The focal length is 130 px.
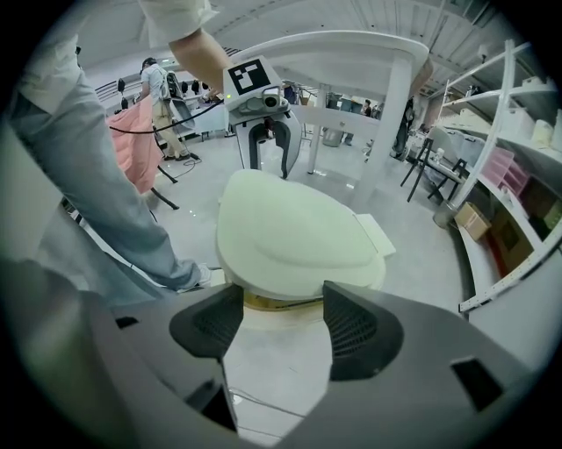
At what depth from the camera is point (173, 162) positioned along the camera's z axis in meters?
1.42

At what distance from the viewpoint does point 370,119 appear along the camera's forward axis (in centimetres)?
26.9

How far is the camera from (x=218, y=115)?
5.775 ft

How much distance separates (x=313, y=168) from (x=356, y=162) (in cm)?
84.2

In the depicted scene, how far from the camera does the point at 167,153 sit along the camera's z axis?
149.1cm

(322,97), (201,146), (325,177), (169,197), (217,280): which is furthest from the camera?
(201,146)

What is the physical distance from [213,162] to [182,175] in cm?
38.0

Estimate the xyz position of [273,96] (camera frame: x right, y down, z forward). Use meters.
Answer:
(-0.017, -0.188, 0.160)

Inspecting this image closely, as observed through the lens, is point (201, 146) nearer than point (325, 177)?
No

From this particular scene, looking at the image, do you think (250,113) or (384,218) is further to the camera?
(384,218)

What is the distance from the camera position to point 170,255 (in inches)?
13.97

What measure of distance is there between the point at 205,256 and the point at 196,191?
25.19 inches

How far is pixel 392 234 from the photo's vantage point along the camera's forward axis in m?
0.75

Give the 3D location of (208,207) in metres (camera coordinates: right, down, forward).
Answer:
(-0.519, -0.081, 0.836)

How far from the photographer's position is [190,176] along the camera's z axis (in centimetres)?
112.6

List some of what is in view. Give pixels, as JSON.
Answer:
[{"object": "trash bin", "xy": [272, 302]}]

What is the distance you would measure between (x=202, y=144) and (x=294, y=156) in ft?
8.42

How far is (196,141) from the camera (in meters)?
2.12
